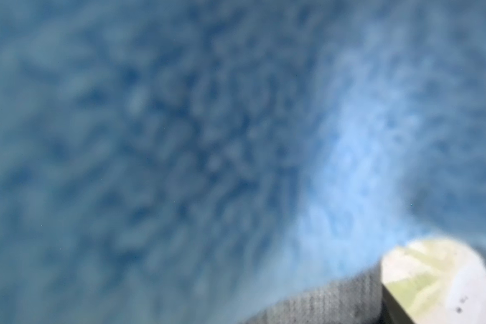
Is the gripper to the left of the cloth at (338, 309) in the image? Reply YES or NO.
YES.
